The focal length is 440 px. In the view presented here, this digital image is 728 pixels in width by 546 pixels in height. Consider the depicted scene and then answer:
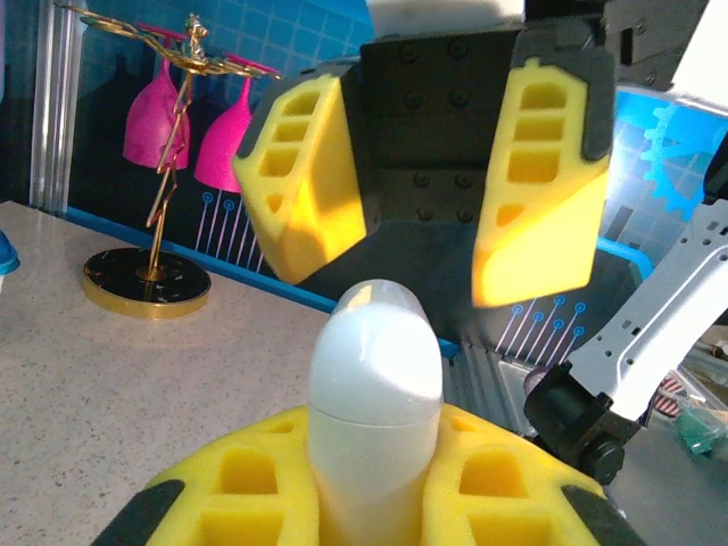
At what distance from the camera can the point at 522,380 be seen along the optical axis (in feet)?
2.290

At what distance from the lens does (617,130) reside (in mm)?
624

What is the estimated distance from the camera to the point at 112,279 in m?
0.539

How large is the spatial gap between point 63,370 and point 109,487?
0.472 feet

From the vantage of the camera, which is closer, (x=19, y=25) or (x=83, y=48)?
(x=19, y=25)

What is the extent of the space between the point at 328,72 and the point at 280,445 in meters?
0.120

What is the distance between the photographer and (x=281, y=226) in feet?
0.358

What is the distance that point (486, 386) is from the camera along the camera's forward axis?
25.40 inches

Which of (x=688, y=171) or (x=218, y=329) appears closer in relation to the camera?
(x=218, y=329)

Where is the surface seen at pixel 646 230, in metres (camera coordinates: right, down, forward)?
(0.430, -0.064, 0.667)

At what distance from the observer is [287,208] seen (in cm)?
11.2

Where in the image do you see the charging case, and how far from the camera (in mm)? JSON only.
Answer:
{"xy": [374, 387], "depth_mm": 62}

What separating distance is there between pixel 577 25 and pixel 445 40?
0.038 metres

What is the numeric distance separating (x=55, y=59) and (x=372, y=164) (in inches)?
27.51

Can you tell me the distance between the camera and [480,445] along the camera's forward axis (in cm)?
7.2

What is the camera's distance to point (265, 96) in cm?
14.1

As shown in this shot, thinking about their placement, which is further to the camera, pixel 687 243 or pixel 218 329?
pixel 218 329

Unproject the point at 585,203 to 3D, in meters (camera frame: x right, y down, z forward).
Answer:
(0.047, -0.015, 0.094)
